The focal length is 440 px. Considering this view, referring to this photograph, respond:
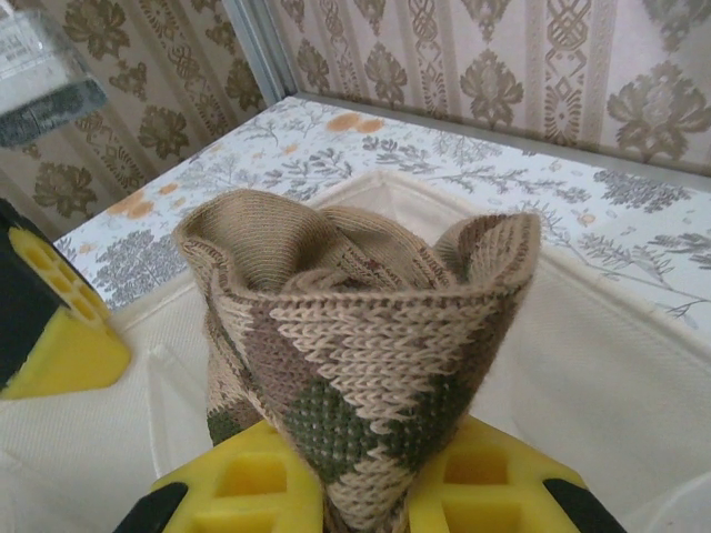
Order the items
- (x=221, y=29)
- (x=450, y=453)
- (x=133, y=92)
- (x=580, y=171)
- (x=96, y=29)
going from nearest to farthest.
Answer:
(x=450, y=453), (x=580, y=171), (x=96, y=29), (x=133, y=92), (x=221, y=29)

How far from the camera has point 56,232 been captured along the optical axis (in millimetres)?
543

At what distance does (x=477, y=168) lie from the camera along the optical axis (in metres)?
0.36

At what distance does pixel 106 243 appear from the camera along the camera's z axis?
0.44m

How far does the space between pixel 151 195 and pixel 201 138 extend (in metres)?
0.17

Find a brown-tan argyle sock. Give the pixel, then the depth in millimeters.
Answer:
(367,333), 51 millimeters

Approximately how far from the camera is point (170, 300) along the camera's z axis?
0.18 m

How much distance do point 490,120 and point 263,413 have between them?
0.41 metres

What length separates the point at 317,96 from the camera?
59.7cm

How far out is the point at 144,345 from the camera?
0.571ft

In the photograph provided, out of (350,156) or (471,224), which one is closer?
(471,224)

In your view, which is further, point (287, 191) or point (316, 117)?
point (316, 117)

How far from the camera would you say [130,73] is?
530mm

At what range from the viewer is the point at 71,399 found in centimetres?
16.4

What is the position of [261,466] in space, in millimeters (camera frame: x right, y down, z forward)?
(-16, 33, 71)

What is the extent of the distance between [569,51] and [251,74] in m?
0.45

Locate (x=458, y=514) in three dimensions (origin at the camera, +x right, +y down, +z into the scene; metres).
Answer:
(0.013, 0.033, 0.058)

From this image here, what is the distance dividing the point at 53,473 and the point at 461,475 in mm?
173
